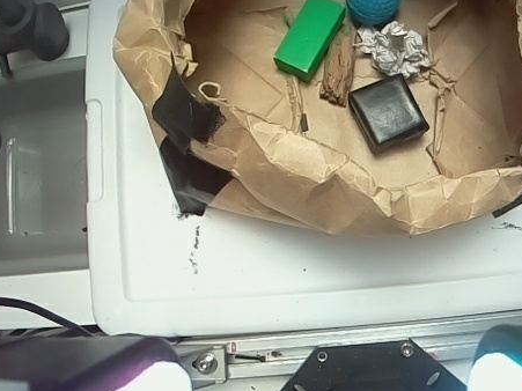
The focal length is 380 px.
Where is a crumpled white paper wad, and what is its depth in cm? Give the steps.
Location: (394, 49)
Edge pixels: (371, 56), (424, 45)
Span in the image = sqrt((424 - 371)^2 + (56 - 45)^2) = 54 px
Real span: about 4.2 cm
Distance from the camera = focal length * real span / span in the image = 380 * 4.2 / 54 = 29.6 cm
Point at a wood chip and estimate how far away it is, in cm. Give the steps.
Location: (338, 74)
Edge pixels: (333, 104), (343, 23)
Span in the image = sqrt((343 - 333)^2 + (104 - 23)^2) = 82 px
Real span: about 6.6 cm
Distance from the camera = focal length * real span / span in the image = 380 * 6.6 / 82 = 30.6 cm
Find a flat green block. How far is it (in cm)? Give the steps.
Location: (309, 36)
Edge pixels: (290, 25), (328, 46)
Span in the image = sqrt((328 - 290)^2 + (46 - 25)^2) = 43 px
Real span: about 3.3 cm
Distance from the camera = focal length * real span / span in the image = 380 * 3.3 / 43 = 29.2 cm
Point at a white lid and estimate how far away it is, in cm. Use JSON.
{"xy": [347, 260], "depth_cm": 28.9}
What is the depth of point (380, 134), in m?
0.279
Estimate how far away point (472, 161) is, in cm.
28.7
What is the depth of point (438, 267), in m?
0.288
